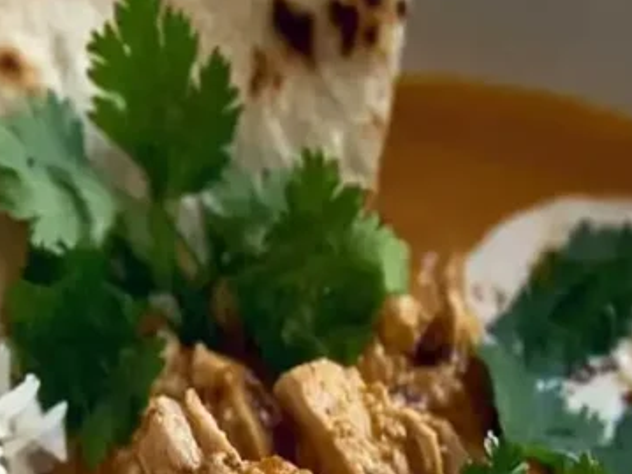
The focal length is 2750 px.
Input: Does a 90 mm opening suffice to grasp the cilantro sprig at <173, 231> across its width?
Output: Yes.
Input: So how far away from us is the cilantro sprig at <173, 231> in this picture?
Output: ~314 mm.
